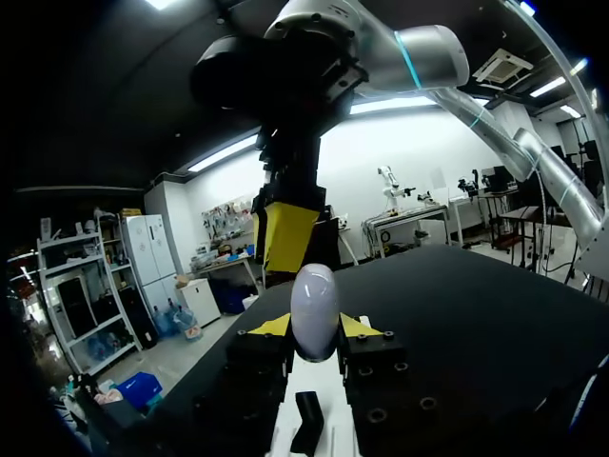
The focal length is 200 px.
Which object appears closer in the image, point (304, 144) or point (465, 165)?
point (304, 144)

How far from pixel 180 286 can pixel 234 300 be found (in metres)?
0.825

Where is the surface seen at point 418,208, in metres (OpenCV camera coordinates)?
(1.365, -0.434, 2.496)

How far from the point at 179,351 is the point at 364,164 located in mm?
3676

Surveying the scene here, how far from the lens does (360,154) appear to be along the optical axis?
297.1 cm

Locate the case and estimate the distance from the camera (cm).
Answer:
(314, 308), 8.7 cm

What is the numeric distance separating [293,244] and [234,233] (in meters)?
3.515

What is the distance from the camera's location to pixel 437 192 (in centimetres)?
249.3

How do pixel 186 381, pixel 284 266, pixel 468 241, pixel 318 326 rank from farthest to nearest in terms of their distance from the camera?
pixel 468 241 > pixel 186 381 > pixel 284 266 > pixel 318 326

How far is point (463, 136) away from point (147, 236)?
580.3cm

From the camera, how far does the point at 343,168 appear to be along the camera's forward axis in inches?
119.03

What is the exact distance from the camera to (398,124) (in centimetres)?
283.6

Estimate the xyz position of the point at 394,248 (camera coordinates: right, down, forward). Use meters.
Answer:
(1.056, 0.116, 2.664)

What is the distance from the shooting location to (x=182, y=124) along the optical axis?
244.2 centimetres

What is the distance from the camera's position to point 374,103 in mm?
2458

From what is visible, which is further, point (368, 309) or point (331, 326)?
point (368, 309)

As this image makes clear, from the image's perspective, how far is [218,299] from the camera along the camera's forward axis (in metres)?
2.691

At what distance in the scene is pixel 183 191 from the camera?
3325mm
